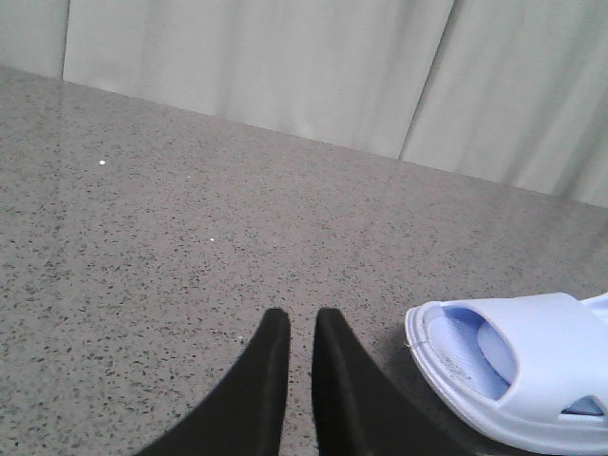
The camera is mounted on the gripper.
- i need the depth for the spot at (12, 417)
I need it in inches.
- Close to 7.8 inches.
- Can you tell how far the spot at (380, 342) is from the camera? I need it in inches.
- Roughly 12.0 inches from the viewpoint.
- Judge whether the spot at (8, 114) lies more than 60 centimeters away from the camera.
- No.
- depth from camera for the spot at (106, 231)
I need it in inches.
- About 12.8 inches.
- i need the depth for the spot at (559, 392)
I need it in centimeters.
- Close to 24.0 centimeters.
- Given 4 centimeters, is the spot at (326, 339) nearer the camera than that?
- No.
